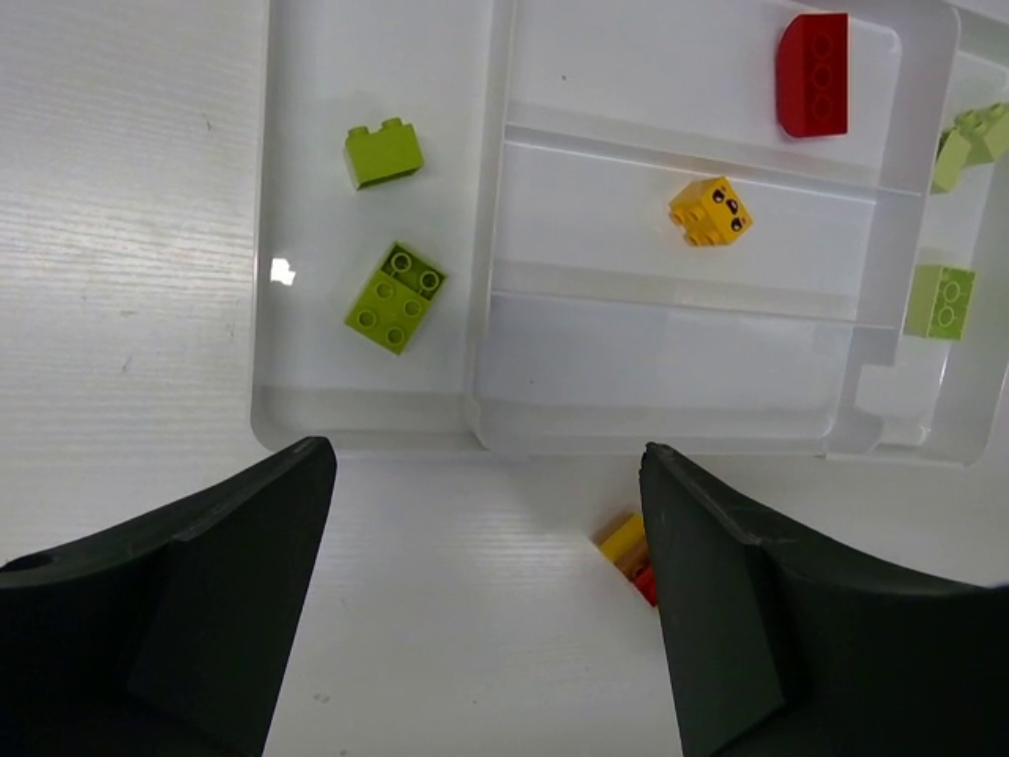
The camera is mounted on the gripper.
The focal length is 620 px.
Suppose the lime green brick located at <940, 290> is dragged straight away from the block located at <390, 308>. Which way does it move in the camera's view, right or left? Right.
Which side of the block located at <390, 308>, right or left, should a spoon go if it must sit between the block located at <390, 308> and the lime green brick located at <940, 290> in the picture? Right.
